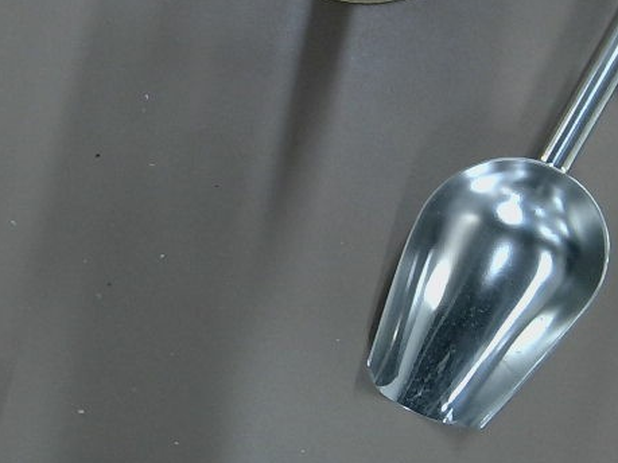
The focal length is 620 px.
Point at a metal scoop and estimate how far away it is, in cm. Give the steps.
Pixel: (505, 259)
Edge pixels: (476, 165), (604, 268)
Span in the image = √((604 - 476)² + (268 - 165)²) = 164 px
True span ≈ 8.1 cm
Distance from the camera = focal length · true span / span in the image = 620 · 8.1 / 164 = 30.6 cm
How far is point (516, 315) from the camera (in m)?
0.320
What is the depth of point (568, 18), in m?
0.365
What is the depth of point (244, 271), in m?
0.353
